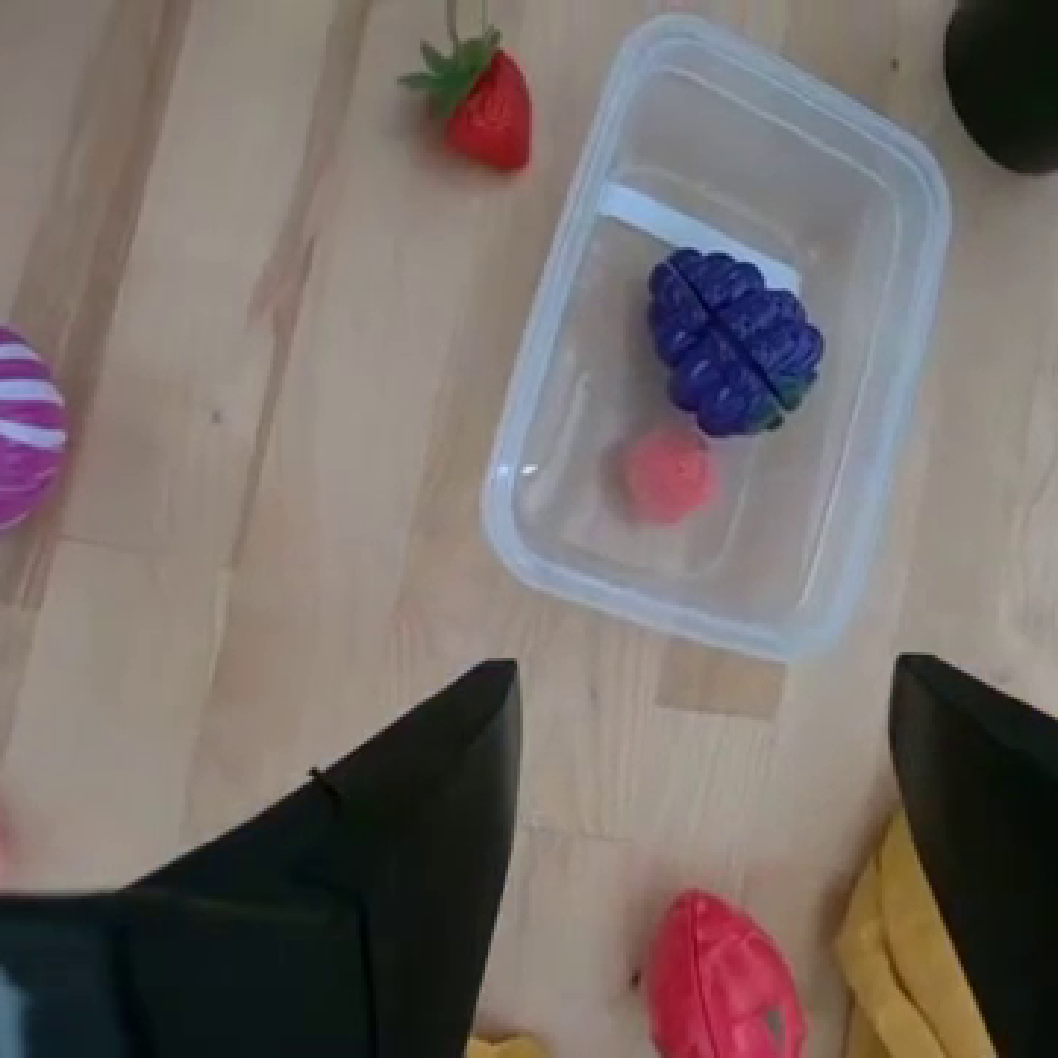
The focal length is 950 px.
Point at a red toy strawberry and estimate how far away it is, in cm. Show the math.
Pixel: (474, 86)
Edge pixels: (441, 116), (515, 62)
Apparent size = √((515 - 441)² + (116 - 62)²) = 92 px
Physical size ≈ 2.7 cm
Depth = focal length · physical size / apparent size = 950 · 2.7 / 92 = 27.9 cm
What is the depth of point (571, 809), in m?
0.313
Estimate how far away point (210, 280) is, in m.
0.272
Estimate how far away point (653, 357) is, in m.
0.324
